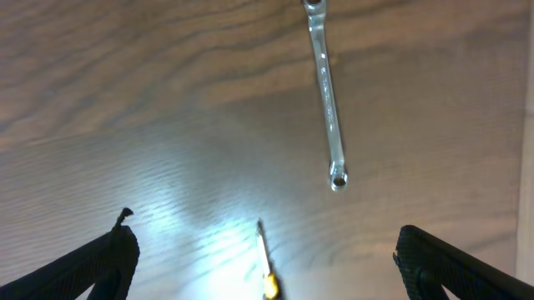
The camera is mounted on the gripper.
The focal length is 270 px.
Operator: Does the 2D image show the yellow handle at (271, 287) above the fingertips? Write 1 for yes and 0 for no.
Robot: 0
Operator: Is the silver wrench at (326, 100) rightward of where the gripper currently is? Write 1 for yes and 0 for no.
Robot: 1
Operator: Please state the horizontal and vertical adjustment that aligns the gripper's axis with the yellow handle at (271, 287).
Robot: right 0.6cm, then down 16.2cm
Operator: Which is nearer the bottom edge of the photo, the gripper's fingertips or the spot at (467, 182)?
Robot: the gripper's fingertips
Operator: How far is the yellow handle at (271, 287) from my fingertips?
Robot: roughly 19.7cm
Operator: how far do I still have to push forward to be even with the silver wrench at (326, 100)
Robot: roughly 14.7cm
